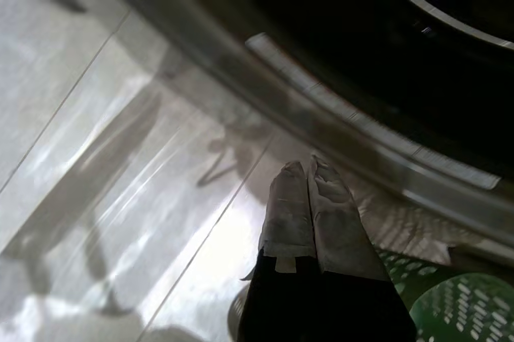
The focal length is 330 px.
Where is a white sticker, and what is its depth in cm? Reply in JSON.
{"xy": [260, 43], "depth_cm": 25.5}
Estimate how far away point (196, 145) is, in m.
0.585
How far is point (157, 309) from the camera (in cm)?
58.5
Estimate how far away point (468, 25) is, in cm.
24.5
